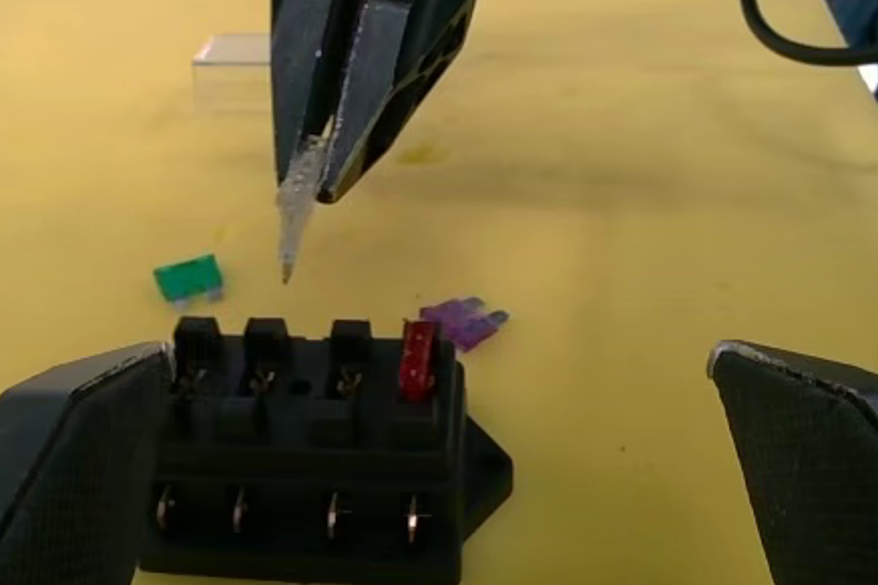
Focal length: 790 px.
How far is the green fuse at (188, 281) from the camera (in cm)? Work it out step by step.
Actual size ~ 2.0 cm
Opposite edges: (156, 290), (222, 273)
Size in the image = sqrt((222 - 156)**2 + (290 - 273)**2) = 68 px
Distance from the camera = focal length * actual size / size in the image = 790 * 2.0 / 68 = 23.2 cm
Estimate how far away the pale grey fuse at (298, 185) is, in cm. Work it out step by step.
Actual size ~ 2.0 cm
Opposite edges: (279, 260), (312, 135)
Size in the image = sqrt((312 - 279)**2 + (260 - 135)**2) = 129 px
Distance from the camera = focal length * actual size / size in the image = 790 * 2.0 / 129 = 12.2 cm
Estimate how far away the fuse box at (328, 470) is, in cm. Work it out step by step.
Actual size ~ 5.1 cm
Opposite edges: (321, 582), (338, 321)
Size in the image = sqrt((338 - 321)**2 + (582 - 321)**2) = 262 px
Distance from the camera = focal length * actual size / size in the image = 790 * 5.1 / 262 = 15.4 cm
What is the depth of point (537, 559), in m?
0.145
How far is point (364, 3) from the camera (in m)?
0.120
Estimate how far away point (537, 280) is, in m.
0.219
